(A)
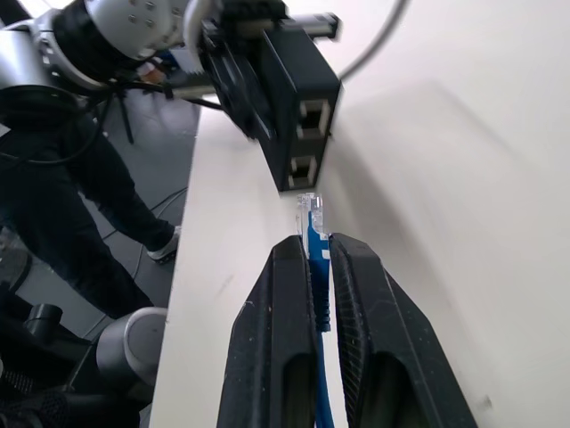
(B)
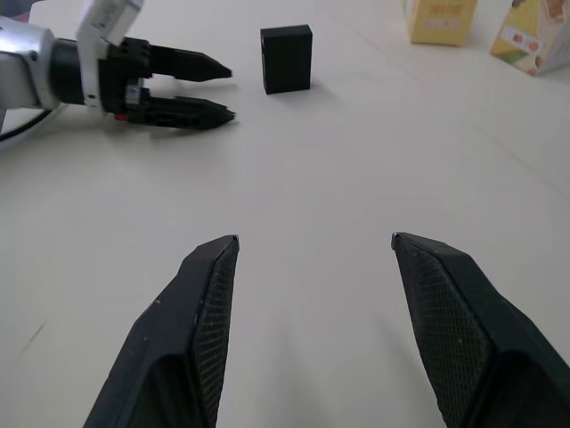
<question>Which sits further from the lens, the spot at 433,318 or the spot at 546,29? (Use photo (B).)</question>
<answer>Farther: the spot at 546,29</answer>
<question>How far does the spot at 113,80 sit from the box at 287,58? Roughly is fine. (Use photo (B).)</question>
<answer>Around 0.15 metres, point to point.</answer>
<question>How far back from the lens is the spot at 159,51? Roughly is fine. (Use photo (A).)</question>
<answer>Depth: 0.26 metres.</answer>
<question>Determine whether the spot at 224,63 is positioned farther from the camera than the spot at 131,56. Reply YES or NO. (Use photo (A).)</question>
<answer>NO</answer>
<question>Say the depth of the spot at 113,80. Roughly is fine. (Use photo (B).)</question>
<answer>That's 0.27 metres.</answer>
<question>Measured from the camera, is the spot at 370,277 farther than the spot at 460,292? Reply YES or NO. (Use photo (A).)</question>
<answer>NO</answer>
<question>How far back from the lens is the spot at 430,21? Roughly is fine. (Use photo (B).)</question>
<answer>0.39 metres from the camera.</answer>
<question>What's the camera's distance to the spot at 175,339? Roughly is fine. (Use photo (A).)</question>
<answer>About 0.22 metres from the camera.</answer>
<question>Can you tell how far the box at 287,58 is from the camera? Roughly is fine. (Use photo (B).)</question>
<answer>0.32 metres.</answer>
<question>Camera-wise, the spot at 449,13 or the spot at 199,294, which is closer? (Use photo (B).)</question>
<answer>The spot at 199,294 sits closer.</answer>
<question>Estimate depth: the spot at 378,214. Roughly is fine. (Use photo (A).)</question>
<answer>Approximately 0.22 metres.</answer>
